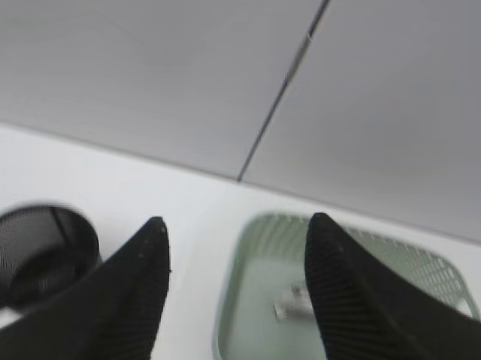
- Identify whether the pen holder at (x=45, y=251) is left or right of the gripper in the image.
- It's left for the pen holder at (x=45, y=251).
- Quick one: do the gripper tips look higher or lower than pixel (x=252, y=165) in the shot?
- The gripper tips are lower in the shot.
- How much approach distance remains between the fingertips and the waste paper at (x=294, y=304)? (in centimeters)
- Estimated 15.4 cm.
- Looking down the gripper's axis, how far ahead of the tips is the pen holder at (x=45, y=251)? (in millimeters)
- Close to 153 mm.
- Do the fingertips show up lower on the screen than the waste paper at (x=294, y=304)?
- No.
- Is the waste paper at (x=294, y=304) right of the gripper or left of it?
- Confirmed: right.
